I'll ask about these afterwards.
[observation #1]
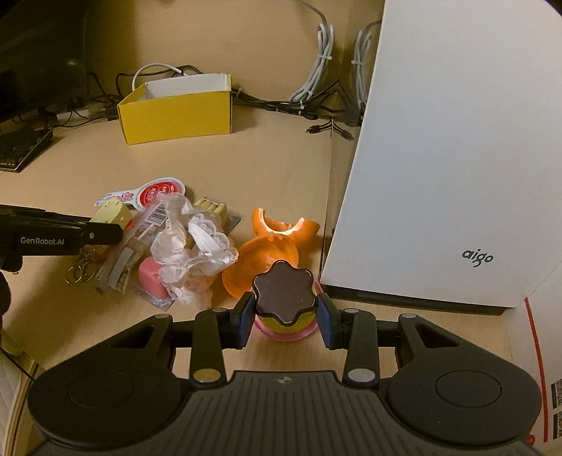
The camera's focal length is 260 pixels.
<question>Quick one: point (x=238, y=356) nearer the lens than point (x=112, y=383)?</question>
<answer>no</answer>
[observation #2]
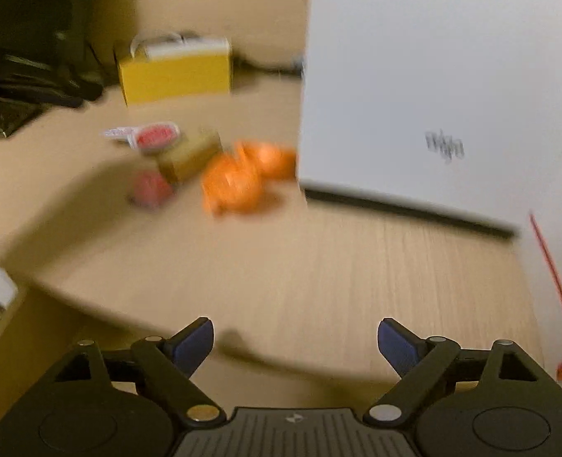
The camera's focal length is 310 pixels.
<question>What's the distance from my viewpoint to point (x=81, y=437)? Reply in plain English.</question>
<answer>I'd say 39 mm.</answer>
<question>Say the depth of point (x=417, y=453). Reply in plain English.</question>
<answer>It's 41 mm away.</answer>
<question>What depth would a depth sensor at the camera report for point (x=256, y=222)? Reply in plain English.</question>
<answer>Roughly 245 mm from the viewpoint.</answer>
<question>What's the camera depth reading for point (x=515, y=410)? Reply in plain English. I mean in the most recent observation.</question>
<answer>43 mm, roughly.</answer>
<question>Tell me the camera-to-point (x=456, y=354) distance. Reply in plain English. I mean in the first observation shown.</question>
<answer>I'd say 59 mm.</answer>
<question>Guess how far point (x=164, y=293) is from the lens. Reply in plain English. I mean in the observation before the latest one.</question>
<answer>The depth is 180 mm.</answer>
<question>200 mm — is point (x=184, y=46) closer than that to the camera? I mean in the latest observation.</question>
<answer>no</answer>
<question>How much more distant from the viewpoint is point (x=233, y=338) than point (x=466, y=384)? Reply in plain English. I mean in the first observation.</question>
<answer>Roughly 47 mm.</answer>
